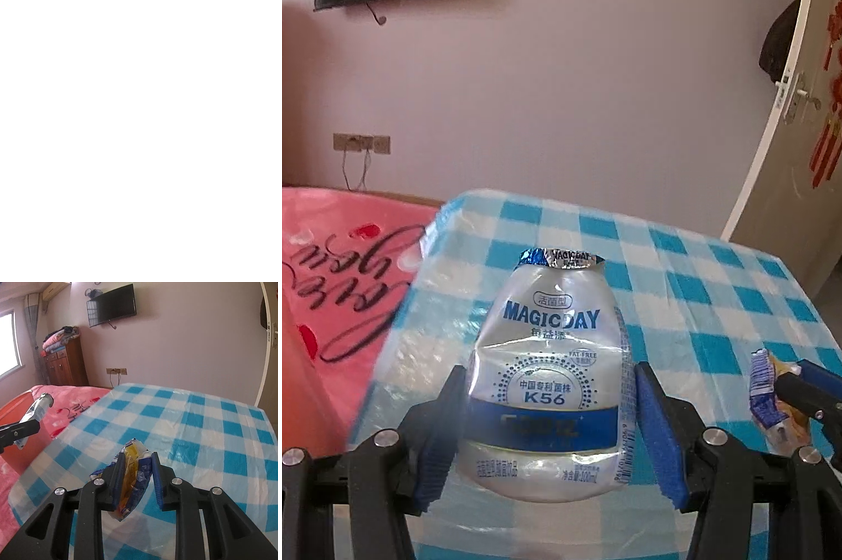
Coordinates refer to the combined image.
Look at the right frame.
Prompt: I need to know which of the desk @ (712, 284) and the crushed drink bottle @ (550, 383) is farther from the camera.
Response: desk

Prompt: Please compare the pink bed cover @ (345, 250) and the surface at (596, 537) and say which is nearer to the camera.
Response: surface at (596, 537)

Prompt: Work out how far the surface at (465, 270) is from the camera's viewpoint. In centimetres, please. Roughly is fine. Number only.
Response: 35

